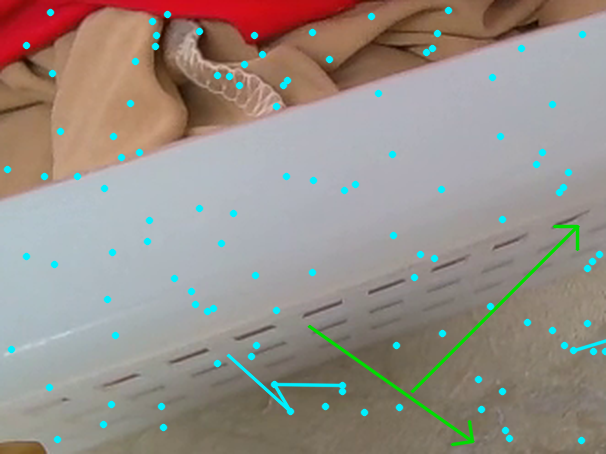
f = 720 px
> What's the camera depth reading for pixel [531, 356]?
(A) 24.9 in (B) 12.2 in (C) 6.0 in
C
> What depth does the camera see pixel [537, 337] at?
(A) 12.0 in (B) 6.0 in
B
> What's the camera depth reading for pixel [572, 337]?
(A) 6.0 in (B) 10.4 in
A
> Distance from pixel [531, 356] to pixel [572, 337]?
0.4 in
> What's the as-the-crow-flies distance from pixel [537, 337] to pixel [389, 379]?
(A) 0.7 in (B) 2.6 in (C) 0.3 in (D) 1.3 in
D
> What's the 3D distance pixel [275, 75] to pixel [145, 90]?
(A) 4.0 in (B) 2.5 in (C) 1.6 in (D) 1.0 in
D
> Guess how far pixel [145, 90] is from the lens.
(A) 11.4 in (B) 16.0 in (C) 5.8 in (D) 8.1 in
C
